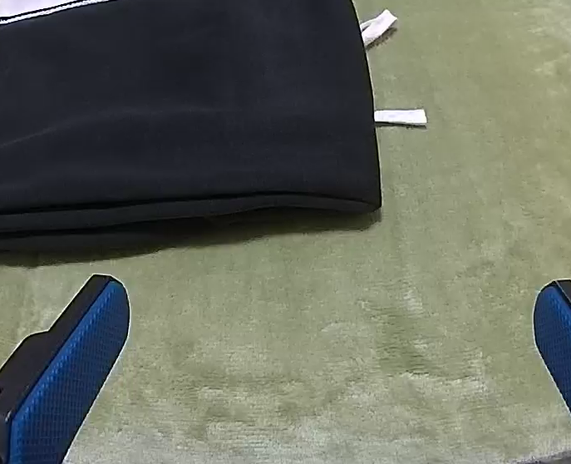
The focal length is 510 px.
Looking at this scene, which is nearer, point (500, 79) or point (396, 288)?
point (396, 288)

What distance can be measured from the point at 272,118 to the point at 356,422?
16.8 centimetres

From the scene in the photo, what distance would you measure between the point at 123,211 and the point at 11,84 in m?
0.174

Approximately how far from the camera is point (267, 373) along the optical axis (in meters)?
0.249

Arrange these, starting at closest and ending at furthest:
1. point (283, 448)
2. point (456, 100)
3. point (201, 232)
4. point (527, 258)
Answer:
point (283, 448) → point (527, 258) → point (201, 232) → point (456, 100)

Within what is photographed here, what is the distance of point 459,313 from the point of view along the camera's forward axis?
0.829 ft

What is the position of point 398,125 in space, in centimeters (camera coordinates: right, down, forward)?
(7.3, -6.8, 32.1)

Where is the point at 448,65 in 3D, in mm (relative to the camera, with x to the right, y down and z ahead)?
(119, -120, 348)

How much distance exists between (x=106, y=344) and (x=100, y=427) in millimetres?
168

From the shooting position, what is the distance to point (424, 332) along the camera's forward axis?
9.88 inches

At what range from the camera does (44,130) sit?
0.301 meters

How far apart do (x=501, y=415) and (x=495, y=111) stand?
0.200 meters

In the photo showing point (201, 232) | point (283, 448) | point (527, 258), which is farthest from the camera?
point (201, 232)

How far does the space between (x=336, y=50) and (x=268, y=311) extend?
0.162 m

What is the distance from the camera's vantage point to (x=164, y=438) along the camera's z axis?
0.779ft

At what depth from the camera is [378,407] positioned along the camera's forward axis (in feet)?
0.773

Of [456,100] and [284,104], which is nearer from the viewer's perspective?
[284,104]

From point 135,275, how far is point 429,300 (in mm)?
161

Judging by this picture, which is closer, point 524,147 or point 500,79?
point 524,147

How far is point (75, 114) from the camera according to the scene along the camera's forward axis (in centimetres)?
30.5

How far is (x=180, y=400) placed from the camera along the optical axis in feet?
0.807

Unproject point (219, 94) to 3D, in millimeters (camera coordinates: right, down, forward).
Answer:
(-40, -80, 293)

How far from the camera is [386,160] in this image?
12.11 inches
